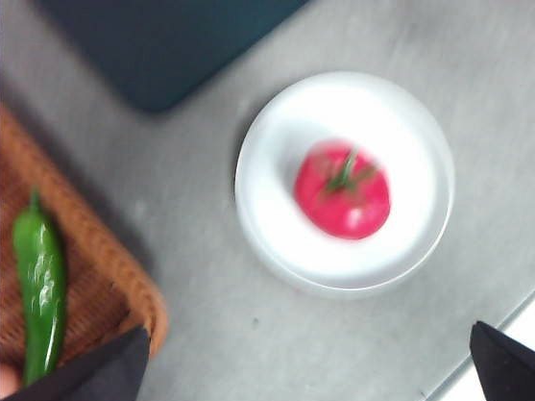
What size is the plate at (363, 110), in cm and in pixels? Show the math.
Actual size ≈ 19.9 cm
Opposite edges: (344, 72), (344, 294)
Apparent size = 294 - 72 = 222 px
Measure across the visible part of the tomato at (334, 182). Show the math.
Actual size ≈ 8.3 cm
Opposite edges: (307, 155), (379, 227)
Apparent size = √((379 - 307)² + (227 - 155)²) = 102 px
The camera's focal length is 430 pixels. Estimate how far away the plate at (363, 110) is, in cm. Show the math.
Distance = focal length · actual size / apparent size = 430 · 19.9 / 222 = 38.5 cm
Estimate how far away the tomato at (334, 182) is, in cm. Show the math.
Distance = focal length · actual size / apparent size = 430 · 8.3 / 102 = 35.0 cm
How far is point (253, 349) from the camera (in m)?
0.378
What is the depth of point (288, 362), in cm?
38.0
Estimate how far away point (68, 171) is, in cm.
36.7
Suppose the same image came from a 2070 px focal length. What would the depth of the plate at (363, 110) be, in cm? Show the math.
Distance = focal length · actual size / apparent size = 2070 · 19.9 / 222 = 185.6 cm
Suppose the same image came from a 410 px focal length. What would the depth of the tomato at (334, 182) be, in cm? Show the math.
Distance = focal length · actual size / apparent size = 410 · 8.3 / 102 = 33.4 cm
